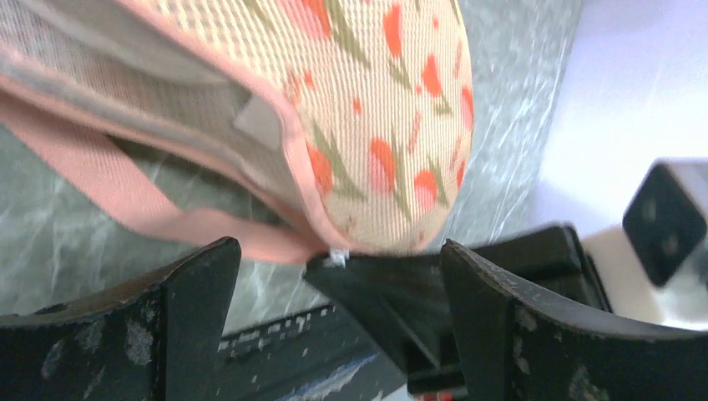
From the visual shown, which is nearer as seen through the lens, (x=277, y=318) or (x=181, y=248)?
(x=181, y=248)

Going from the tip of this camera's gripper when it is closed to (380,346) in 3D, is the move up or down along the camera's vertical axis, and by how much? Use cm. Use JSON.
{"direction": "down", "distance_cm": 5.7}

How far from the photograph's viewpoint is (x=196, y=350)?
0.11 metres

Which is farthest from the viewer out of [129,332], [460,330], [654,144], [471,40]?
[654,144]

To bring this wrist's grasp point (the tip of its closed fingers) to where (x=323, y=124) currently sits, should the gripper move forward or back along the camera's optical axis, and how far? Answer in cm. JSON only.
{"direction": "back", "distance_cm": 1.8}

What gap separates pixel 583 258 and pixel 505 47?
286mm

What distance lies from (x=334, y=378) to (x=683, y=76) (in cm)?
60.6

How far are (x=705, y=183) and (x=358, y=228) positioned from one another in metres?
0.13

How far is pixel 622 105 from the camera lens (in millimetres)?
541

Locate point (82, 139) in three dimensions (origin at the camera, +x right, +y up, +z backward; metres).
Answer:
(-0.100, 0.023, -0.132)

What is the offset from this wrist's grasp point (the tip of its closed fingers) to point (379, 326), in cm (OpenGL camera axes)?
(2.0, -4.5, -3.4)

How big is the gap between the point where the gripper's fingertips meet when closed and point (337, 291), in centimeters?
3.5

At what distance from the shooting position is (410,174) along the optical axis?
0.607ft

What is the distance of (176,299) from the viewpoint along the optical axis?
9.7cm

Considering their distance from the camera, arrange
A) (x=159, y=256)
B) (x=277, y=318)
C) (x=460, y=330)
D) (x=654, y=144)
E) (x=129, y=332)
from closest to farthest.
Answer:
(x=129, y=332) → (x=460, y=330) → (x=159, y=256) → (x=277, y=318) → (x=654, y=144)

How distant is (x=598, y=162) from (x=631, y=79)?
0.13 meters

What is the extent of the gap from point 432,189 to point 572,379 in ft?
0.50

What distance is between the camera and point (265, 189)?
144 mm

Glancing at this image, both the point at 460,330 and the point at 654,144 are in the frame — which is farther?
the point at 654,144

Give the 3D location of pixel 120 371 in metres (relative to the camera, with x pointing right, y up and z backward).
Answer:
(-0.048, -0.035, -0.074)

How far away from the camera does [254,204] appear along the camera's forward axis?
194 millimetres

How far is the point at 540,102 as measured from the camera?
48.9 centimetres

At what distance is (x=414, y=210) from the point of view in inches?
7.61

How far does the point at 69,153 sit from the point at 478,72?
1.063 feet

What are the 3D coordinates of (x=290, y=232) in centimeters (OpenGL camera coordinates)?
(-3.7, -1.7, -21.0)

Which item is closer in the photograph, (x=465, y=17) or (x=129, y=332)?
(x=129, y=332)

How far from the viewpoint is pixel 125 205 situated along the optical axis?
14.8 centimetres
